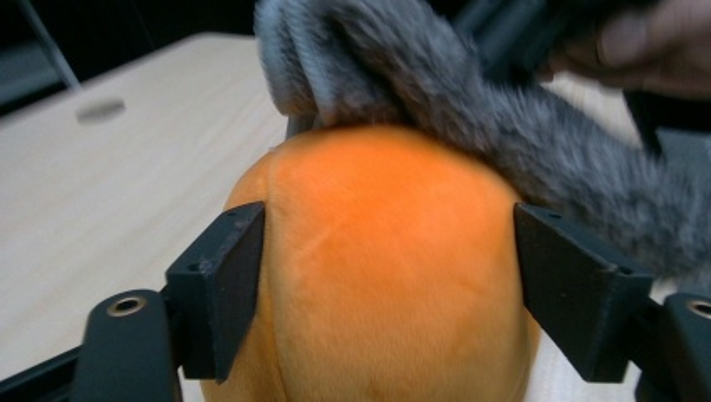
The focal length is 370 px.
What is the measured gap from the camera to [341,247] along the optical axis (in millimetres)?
92

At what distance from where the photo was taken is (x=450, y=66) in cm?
10.6

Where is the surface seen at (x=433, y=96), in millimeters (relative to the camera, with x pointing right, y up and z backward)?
(23, 31, -106)

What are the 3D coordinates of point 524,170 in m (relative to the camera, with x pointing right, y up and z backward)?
(0.052, 0.010, -0.111)

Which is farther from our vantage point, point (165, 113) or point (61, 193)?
point (165, 113)

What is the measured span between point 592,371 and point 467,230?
41mm

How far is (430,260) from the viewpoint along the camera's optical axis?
9.3 centimetres

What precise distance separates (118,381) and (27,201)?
33.1 cm

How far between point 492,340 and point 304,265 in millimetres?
46

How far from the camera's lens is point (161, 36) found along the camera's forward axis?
4.311ft

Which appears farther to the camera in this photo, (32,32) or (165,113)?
(32,32)

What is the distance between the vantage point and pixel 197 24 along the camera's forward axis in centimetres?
129.1

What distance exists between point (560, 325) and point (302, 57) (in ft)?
0.307

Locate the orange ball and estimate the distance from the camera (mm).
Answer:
[386,268], 84 mm

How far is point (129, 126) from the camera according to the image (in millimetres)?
367

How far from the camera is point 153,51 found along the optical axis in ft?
4.426

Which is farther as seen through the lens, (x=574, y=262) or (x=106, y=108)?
(x=106, y=108)

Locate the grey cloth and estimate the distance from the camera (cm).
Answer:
[503,126], 10.9 cm

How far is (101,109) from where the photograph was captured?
1.316 ft
